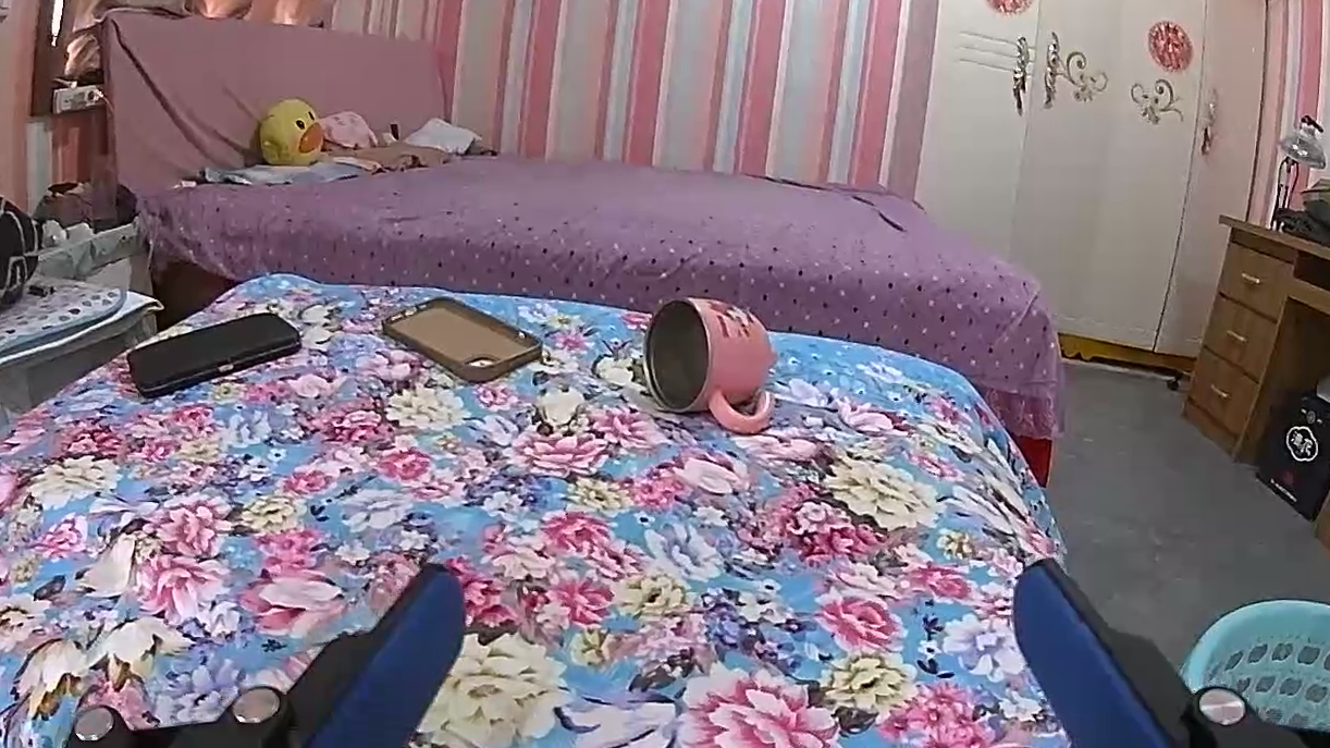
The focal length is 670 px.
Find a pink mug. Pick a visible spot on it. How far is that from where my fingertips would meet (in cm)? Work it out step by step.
Where the fingertips would meet: at (740, 553), depth ≈ 12.9 cm
Pink mug: at (706, 354), depth ≈ 42.9 cm
Forward = object depth - fingertip depth = 42.9 - 12.9 = 30.0 cm
Right of the fingertips ≈ -1.9 cm
Down from the fingertips ≈ -4.6 cm
Total distance = √(forward² + right² + down²) = √(30.0² + (-1.9)² + (-4.6)²) = 30.4 cm
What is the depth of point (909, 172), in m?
2.536
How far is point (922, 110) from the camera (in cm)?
245.2
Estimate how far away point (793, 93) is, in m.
2.843
